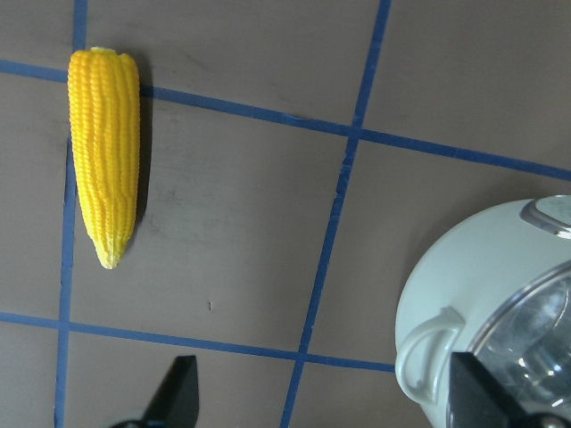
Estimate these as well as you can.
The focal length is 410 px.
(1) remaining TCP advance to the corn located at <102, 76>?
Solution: approximately 16.0 cm
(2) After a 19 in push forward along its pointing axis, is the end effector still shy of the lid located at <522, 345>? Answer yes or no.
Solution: no
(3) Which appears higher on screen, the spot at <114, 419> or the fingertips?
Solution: the fingertips
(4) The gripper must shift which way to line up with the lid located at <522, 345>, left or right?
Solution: right
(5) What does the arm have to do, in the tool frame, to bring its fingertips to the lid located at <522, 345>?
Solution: right by 21.6 cm / down by 9.5 cm / forward by 23.2 cm
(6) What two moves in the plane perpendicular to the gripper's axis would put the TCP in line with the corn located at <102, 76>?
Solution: left by 15.0 cm / up by 14.5 cm
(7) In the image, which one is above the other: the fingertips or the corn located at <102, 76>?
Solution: the corn located at <102, 76>
